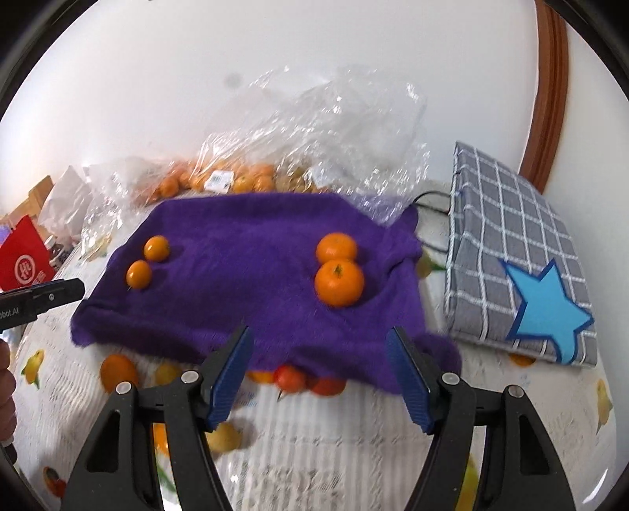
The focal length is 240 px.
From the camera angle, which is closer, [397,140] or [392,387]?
[392,387]

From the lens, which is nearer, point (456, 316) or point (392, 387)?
point (392, 387)

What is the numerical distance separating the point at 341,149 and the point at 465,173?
178 mm

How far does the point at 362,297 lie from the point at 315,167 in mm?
211

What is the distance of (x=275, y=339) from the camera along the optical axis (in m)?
0.192

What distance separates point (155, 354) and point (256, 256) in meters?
0.150

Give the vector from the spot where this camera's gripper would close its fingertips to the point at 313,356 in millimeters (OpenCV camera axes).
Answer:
(-5, 23, 27)

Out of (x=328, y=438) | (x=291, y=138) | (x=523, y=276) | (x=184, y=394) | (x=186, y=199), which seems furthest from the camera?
(x=291, y=138)

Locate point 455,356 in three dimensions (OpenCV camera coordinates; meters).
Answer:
(0.105, 0.069, 0.157)

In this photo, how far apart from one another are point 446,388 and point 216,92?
533 mm

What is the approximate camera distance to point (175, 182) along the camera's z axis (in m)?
0.388

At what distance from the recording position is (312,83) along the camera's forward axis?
0.341 meters

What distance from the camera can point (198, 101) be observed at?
14.15 inches

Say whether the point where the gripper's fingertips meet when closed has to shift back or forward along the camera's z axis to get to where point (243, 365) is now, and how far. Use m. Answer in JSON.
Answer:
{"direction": "back", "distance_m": 0.037}

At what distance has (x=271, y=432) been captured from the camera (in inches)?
5.59

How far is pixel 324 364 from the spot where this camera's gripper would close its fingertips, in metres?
0.045

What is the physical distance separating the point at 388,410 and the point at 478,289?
145 mm

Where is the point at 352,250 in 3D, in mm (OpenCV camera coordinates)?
(32, -16, 234)

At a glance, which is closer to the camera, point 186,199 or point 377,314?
point 377,314

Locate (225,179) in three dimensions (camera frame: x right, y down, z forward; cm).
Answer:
(-15.6, -14.6, 36.5)

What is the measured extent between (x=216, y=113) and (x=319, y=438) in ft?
1.696

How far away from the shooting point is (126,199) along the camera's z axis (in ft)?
1.011

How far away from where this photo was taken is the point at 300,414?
0.153 m

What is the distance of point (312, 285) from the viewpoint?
23.0 cm

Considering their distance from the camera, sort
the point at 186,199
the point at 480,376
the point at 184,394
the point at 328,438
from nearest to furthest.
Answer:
the point at 184,394 → the point at 328,438 → the point at 480,376 → the point at 186,199

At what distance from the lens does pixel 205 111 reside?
0.375m

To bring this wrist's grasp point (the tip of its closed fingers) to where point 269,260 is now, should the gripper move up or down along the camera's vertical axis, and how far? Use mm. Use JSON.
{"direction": "up", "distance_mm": 44}
